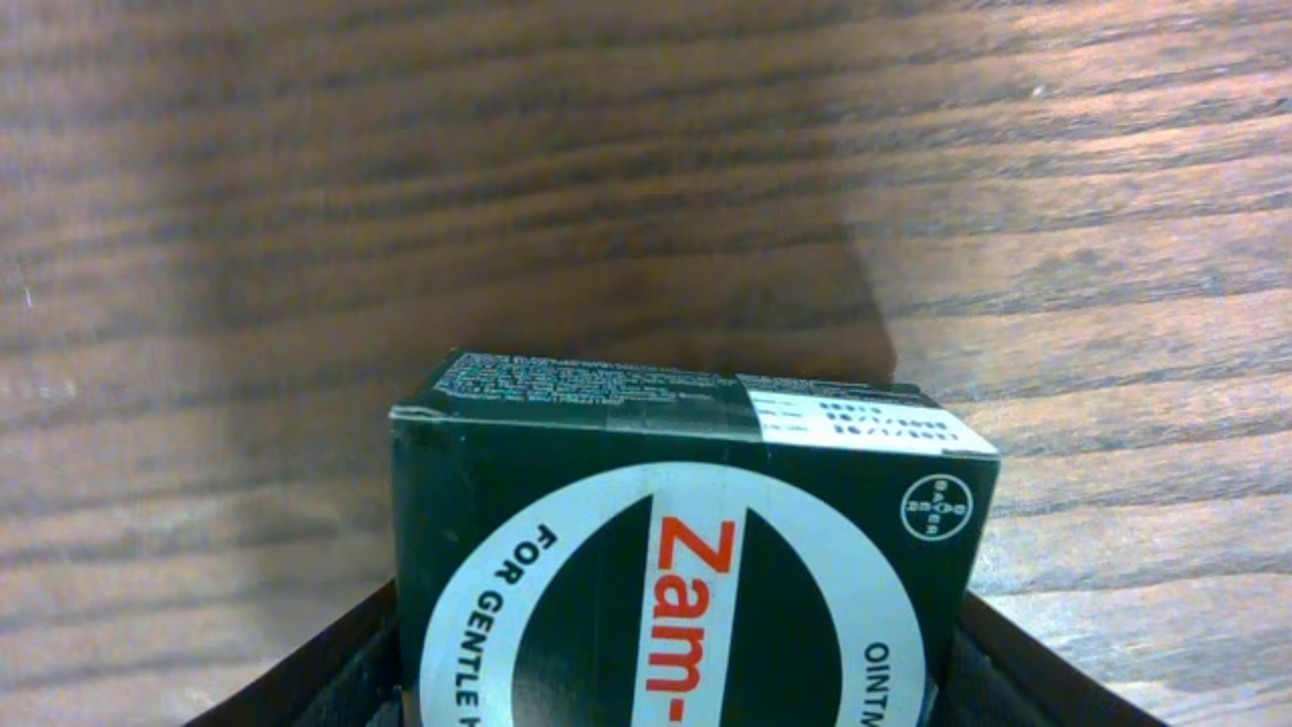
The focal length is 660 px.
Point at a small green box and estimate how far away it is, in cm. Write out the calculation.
Position in the image: (689, 536)
Opposite edges: (396, 539), (978, 539)
Size in the image = 978 - 396 = 582 px
True size ~ 6.0 cm
Distance = focal length * true size / size in the image = 660 * 6.0 / 582 = 6.8 cm
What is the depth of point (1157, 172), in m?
0.09
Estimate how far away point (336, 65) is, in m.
0.08
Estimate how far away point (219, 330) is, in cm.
8.6
